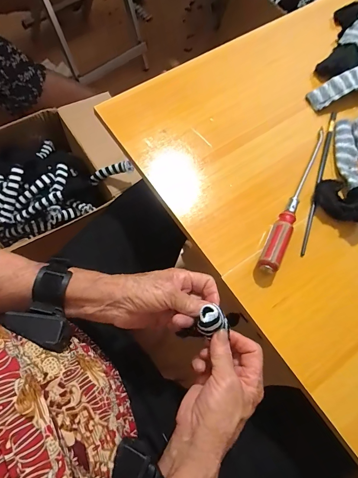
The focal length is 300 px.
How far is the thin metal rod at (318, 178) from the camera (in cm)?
40.5
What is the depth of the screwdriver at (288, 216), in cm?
38.3
